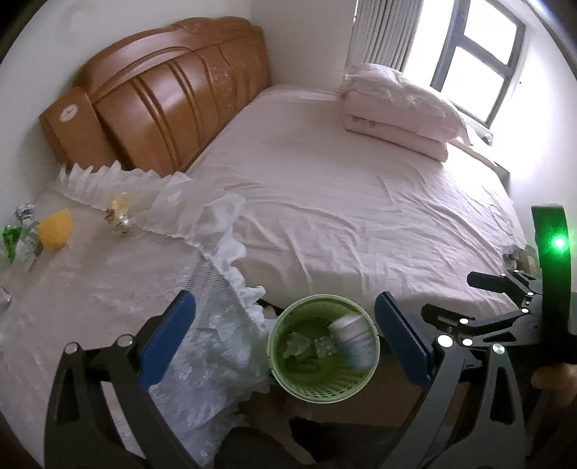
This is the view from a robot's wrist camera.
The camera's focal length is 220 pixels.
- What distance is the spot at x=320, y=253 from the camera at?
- About 62.5 centimetres from the camera.
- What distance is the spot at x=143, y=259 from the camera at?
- About 23.7 centimetres from the camera.
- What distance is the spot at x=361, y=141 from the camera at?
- About 100.1 centimetres from the camera.
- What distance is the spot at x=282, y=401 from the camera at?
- About 76.9 centimetres from the camera.
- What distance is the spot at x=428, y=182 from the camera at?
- About 87.9 centimetres from the camera.
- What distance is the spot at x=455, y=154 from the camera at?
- About 112.5 centimetres from the camera.
